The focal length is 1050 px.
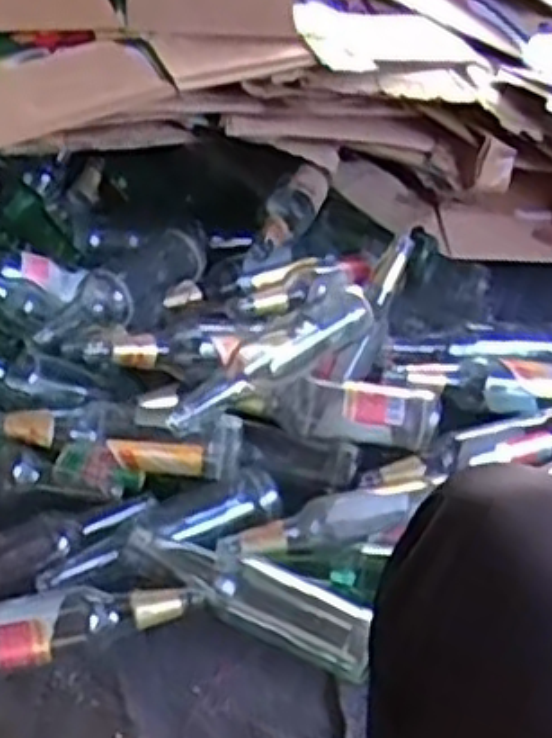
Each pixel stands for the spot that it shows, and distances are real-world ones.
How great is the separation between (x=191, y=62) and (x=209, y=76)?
26mm

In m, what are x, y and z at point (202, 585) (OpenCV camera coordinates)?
(-0.071, 0.209, 1.007)

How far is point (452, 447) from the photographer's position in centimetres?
116.0

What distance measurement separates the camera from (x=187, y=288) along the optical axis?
1.225 m

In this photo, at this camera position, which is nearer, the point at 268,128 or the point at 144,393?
the point at 144,393

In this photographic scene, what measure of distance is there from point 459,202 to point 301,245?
0.727 ft

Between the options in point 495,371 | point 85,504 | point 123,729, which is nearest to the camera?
point 123,729

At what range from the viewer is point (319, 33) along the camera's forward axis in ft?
4.176

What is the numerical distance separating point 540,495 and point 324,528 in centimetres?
51.5

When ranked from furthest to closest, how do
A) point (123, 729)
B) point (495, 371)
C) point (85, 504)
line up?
1. point (495, 371)
2. point (85, 504)
3. point (123, 729)

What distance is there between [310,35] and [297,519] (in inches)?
23.01

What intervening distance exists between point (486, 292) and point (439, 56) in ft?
1.049

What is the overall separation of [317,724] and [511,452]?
38.0 cm

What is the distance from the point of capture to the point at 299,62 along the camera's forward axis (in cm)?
121.9

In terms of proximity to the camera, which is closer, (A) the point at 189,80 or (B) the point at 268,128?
(A) the point at 189,80

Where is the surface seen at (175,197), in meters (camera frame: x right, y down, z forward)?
(-0.134, -0.228, 1.409)

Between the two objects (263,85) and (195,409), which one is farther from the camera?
(263,85)

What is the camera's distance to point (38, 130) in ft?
3.795

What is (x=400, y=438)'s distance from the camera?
1136 mm

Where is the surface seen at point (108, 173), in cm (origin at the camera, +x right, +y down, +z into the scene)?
(-21.2, -24.7, 134.4)

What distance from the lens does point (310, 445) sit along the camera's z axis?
114.0 cm

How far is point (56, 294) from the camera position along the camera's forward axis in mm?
1202

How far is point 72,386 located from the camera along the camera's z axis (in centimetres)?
111.0
